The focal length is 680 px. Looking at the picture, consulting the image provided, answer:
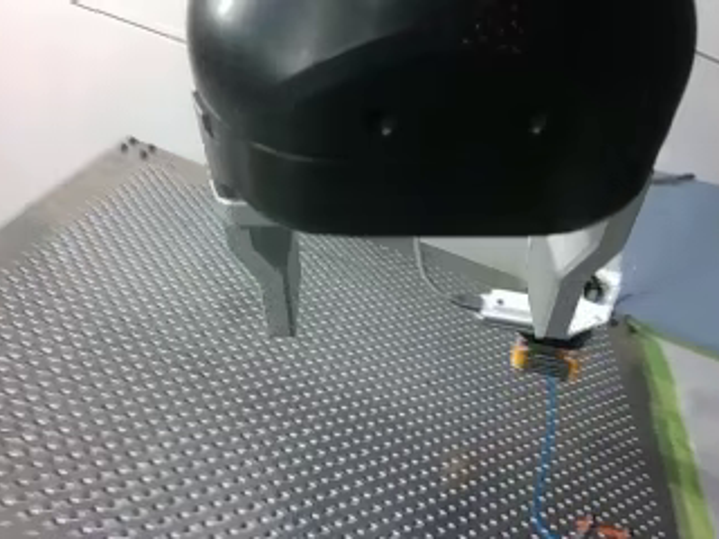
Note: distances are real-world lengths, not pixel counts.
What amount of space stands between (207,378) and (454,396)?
0.904 ft

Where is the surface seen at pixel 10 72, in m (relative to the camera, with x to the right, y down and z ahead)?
(-0.861, -0.484, 1.713)

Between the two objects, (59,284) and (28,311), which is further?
(59,284)

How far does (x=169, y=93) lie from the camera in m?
1.686

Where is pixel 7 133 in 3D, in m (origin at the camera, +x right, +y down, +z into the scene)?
(-0.912, -0.352, 1.799)

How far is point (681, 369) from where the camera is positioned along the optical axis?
97.7 cm

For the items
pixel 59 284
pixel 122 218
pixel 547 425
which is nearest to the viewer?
pixel 59 284

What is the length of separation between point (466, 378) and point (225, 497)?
13.45 inches

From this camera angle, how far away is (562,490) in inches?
27.04

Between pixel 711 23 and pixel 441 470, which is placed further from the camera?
pixel 711 23

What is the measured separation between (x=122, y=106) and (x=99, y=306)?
114.9cm

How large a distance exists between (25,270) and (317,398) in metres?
0.335

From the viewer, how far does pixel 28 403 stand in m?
0.581

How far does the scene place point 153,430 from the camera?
596 millimetres

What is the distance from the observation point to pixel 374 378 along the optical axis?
2.448 ft

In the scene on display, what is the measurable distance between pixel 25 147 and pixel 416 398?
1494 mm

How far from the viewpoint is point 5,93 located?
174.0 centimetres

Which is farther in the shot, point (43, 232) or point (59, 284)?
point (43, 232)

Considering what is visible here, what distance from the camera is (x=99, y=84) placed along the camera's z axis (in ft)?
5.565

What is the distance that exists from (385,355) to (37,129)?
4.565 ft

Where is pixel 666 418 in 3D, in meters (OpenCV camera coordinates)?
(0.385, 0.188, 0.852)

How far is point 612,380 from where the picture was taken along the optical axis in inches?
35.04

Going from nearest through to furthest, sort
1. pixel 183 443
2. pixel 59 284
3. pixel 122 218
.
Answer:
pixel 183 443 < pixel 59 284 < pixel 122 218
